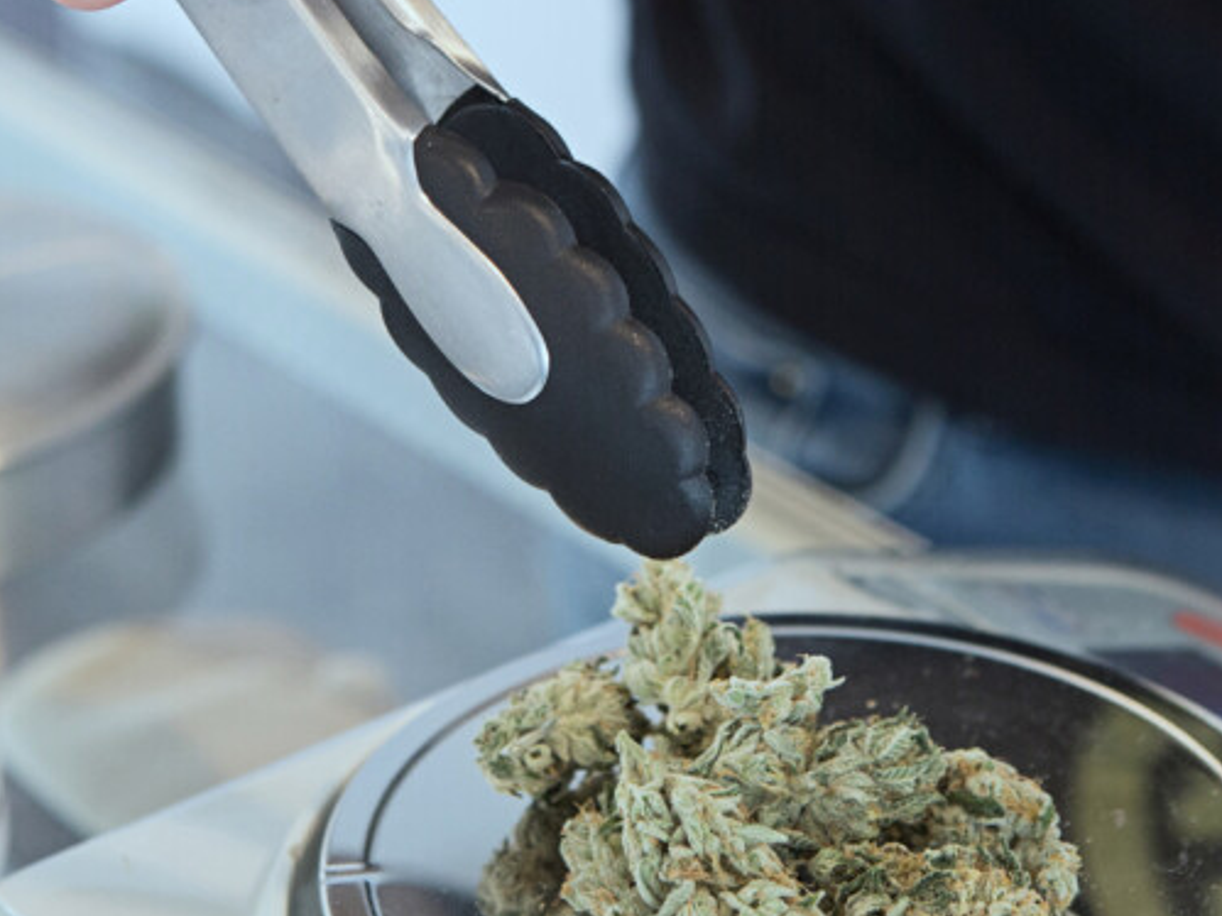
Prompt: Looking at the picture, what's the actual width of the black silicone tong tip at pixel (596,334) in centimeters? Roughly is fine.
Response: 3 centimeters

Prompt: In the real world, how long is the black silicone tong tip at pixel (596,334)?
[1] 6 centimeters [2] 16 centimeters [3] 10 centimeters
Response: 1

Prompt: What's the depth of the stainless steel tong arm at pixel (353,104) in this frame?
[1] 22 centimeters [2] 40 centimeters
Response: 2

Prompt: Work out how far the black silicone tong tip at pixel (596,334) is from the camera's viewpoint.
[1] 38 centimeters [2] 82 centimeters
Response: 1

